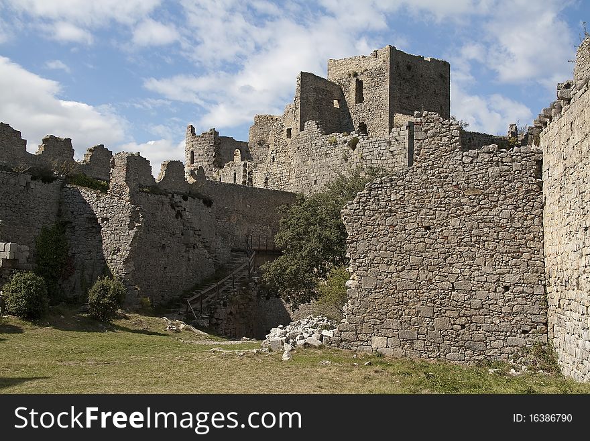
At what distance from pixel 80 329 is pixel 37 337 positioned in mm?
2135

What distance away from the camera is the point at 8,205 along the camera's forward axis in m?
22.9

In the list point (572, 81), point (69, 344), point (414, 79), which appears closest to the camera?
point (572, 81)

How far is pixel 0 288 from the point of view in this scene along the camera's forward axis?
1948cm

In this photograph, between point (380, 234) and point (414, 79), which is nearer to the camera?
point (380, 234)

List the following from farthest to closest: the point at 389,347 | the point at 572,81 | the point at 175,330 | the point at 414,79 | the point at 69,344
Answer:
the point at 414,79, the point at 175,330, the point at 69,344, the point at 389,347, the point at 572,81

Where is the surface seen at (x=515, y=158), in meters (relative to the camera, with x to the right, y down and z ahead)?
(4.73, -1.34, 13.84)

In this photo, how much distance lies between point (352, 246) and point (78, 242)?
13592mm

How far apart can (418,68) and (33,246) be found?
2762 centimetres

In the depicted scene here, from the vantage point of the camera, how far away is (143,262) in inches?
968

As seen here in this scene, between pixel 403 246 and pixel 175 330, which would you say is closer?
pixel 403 246

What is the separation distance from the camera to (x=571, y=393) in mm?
9461

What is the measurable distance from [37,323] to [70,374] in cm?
657

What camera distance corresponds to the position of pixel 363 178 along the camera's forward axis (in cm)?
2838

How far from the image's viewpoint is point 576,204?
11.0 metres

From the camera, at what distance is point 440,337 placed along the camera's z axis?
1397cm

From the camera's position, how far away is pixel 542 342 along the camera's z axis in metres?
13.2

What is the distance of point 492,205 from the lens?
13.9 m

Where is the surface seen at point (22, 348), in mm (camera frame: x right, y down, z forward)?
(-6631, 3099, 15688)

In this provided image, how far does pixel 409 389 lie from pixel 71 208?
17900mm

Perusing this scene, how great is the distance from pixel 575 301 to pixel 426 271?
3680mm

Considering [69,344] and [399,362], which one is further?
[69,344]
